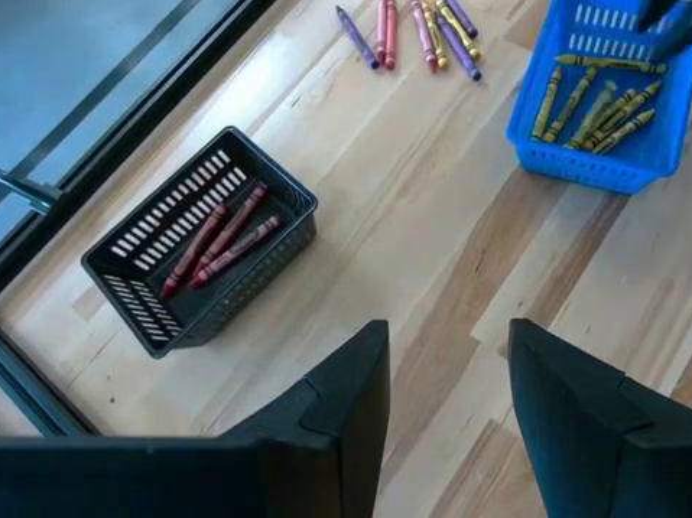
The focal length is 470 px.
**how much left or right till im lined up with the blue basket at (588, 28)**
Right: 0.135 m

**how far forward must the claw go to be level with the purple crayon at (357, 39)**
0.395 m

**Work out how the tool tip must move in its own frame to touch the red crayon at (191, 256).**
Left: 0.191 m, down: 0.071 m, forward: 0.264 m

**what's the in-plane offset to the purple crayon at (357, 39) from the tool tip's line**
Left: 0.062 m, up: 0.104 m

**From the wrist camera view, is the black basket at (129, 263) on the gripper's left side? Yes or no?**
Yes

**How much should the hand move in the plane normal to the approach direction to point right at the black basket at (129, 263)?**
Left: 0.235 m, down: 0.072 m

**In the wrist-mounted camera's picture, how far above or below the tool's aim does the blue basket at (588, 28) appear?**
Up: 0.106 m

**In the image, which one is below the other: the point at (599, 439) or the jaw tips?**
The point at (599, 439)

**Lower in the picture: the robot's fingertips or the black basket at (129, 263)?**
The robot's fingertips

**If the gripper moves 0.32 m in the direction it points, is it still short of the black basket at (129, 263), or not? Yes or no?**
No

